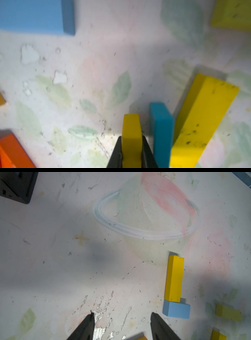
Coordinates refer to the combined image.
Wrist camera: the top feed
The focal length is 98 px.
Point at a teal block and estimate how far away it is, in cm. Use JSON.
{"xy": [161, 129], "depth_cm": 7.4}
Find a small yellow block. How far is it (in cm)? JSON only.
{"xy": [131, 124], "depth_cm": 8.1}
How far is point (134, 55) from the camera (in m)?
0.091
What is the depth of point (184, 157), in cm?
9.7
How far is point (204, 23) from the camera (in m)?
0.082
